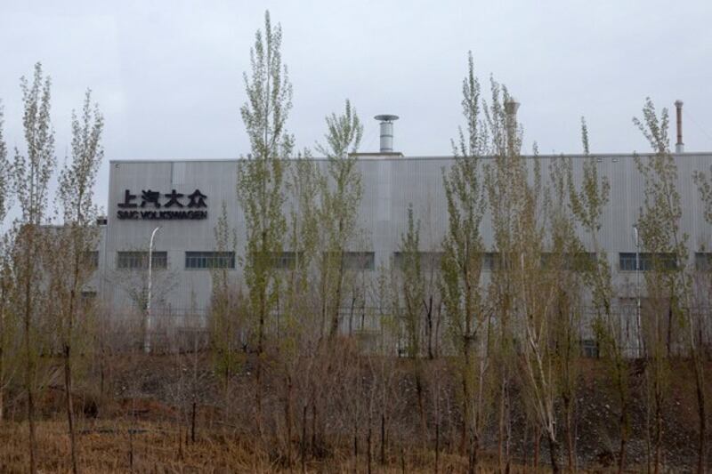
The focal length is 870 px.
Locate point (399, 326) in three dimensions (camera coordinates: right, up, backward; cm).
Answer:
(110, -230, -2222)

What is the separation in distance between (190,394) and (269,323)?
9751 mm

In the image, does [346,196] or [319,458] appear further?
[346,196]

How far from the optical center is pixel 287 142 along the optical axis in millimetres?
18484

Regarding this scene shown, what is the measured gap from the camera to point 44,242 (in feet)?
49.5

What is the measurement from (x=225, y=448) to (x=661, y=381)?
918cm

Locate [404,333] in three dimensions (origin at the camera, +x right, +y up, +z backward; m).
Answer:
(1.31, -2.61, -23.41)

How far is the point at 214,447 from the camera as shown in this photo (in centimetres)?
1803

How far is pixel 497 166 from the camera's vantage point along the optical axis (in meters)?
16.9

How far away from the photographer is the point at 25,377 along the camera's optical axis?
56.7 ft

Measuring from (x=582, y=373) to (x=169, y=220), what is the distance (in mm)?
16701

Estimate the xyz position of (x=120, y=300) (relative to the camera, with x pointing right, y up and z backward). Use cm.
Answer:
(-883, -237, -3259)

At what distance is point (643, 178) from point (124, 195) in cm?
1977

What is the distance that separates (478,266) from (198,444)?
7.02m

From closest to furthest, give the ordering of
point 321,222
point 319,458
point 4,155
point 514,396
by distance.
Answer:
point 4,155, point 319,458, point 321,222, point 514,396

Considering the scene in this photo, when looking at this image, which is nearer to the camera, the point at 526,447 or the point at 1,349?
the point at 1,349

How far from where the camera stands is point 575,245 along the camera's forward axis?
19.3 metres

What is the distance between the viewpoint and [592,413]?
82.6ft

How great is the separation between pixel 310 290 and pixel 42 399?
29.2 feet

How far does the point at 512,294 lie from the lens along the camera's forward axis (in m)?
16.5

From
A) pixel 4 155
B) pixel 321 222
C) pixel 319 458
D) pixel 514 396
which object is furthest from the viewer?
pixel 514 396

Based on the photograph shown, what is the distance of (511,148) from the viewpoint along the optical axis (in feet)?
55.1

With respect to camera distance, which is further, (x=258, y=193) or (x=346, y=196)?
(x=346, y=196)
